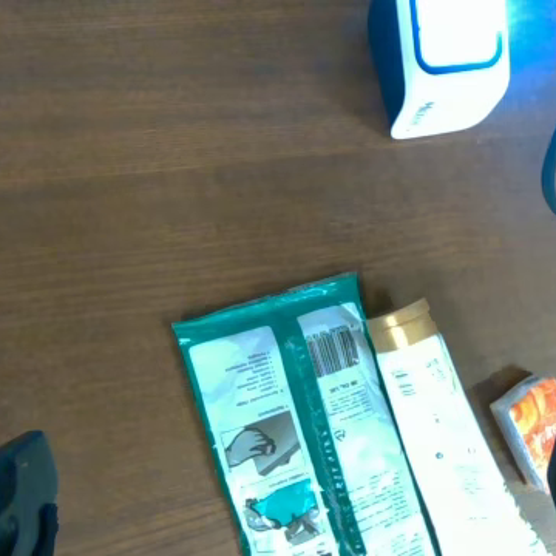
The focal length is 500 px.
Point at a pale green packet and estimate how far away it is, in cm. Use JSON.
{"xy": [320, 488], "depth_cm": 35.0}
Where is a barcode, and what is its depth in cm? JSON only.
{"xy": [332, 349], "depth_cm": 37.2}
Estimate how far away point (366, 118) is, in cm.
42.3
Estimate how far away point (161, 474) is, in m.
0.346
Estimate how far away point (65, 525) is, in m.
0.328
